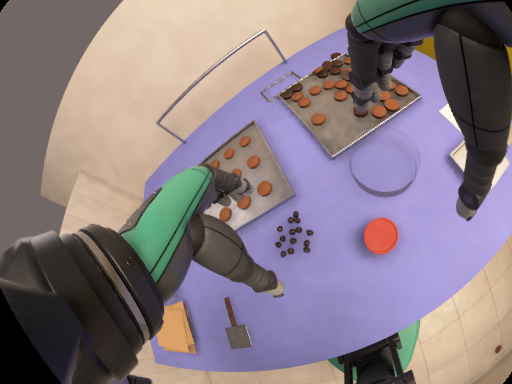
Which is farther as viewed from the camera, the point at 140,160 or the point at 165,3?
the point at 140,160

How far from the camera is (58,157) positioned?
1.07 m

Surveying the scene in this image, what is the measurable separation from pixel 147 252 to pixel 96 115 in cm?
166.9

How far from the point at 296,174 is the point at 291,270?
333 mm

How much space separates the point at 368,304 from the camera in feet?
1.24

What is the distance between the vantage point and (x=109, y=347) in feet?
0.09

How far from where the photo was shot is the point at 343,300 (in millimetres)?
421

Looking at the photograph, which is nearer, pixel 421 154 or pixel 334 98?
pixel 421 154

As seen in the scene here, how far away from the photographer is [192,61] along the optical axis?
1.03m

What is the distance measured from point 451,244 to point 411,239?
13.3cm

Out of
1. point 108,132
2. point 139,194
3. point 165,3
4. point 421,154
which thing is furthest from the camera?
point 139,194

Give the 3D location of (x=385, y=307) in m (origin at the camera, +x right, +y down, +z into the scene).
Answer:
(0.341, 0.304, 0.347)

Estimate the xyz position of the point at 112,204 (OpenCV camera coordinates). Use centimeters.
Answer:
(-146.2, 12.7, 153.3)

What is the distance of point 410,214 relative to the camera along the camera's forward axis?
40.1 cm

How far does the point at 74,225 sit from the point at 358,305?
1936mm

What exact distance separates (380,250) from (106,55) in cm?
172.3

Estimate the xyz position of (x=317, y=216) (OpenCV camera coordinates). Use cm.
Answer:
(19.2, 7.7, 56.6)

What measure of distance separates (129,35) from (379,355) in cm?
214.0

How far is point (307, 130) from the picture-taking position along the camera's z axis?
0.71m

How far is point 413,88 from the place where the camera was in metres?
0.49

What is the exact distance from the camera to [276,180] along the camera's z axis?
0.70 meters

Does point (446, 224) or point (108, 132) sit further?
point (108, 132)

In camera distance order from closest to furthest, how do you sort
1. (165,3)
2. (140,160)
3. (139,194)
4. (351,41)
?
(351,41) → (165,3) → (140,160) → (139,194)
